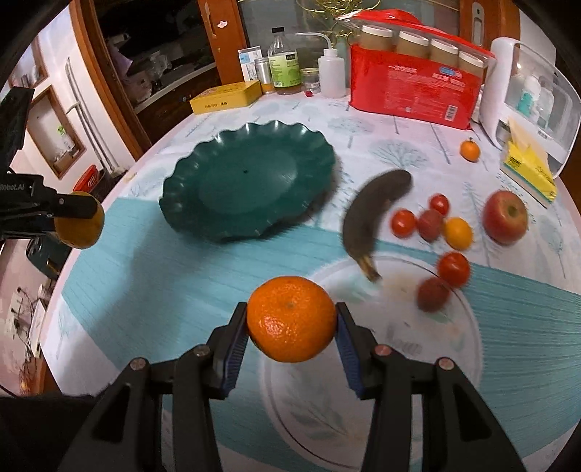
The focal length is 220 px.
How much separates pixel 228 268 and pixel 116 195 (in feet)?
1.170

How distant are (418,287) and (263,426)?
0.601 ft

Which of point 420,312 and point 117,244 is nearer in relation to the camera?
point 420,312

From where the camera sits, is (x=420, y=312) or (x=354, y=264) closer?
(x=420, y=312)

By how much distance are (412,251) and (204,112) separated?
1.971 ft

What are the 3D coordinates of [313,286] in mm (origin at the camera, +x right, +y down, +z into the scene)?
(11, 18, 107)

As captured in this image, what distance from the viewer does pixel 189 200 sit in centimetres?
27.2

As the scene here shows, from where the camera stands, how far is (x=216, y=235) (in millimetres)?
209

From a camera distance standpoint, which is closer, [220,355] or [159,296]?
[220,355]

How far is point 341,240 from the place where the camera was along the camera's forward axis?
0.201 meters

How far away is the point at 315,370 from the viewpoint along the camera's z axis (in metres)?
0.158

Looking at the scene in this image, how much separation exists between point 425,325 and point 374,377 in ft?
0.444

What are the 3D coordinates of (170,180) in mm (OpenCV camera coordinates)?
(-179, -103, 284)

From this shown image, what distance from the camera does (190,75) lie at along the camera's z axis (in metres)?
1.117

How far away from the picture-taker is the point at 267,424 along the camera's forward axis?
0.448ft

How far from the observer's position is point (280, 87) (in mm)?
460

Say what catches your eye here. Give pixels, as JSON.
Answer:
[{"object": "dark wooden cabinet", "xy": [163, 55]}, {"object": "round table", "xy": [527, 301]}]

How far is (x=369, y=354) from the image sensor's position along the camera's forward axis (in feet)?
0.236
